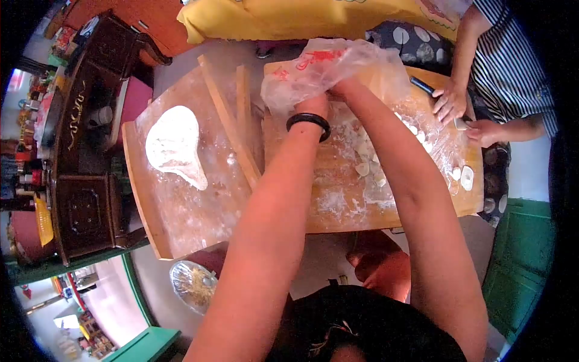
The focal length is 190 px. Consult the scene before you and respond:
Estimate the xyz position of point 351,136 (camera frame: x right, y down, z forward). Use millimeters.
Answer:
(164, -99, 393)

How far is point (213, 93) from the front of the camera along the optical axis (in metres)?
0.313

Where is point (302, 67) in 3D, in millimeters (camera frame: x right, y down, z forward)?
(42, -204, 292)

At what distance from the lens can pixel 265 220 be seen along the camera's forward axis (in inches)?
7.79

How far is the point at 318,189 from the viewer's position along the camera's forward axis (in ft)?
1.347

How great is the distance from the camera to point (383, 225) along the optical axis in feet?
1.250

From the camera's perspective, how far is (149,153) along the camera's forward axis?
0.300 meters

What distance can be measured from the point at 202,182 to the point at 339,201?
0.287m

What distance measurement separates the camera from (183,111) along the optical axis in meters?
0.293

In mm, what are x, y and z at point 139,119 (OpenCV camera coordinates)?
(-380, -166, 384)

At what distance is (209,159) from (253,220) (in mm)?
211

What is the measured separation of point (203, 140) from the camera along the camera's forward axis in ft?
1.163

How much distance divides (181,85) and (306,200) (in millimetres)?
401

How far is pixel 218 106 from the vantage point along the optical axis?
311mm

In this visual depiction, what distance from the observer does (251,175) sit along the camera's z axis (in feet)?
0.982
